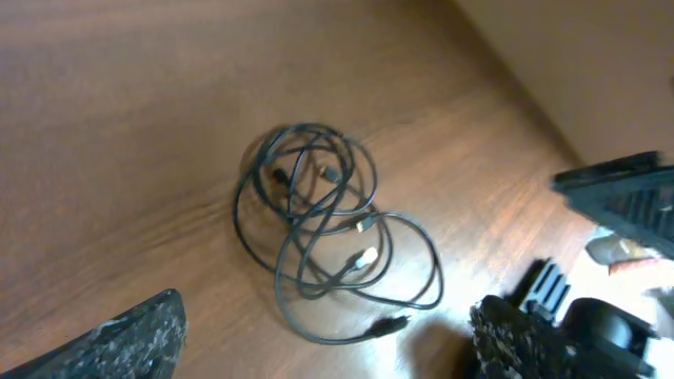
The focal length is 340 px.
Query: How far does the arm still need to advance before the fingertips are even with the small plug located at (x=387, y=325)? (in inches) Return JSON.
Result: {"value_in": 9.1}
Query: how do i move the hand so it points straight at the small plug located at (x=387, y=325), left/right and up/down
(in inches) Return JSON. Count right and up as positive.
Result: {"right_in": 2.4, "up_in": -10.3}
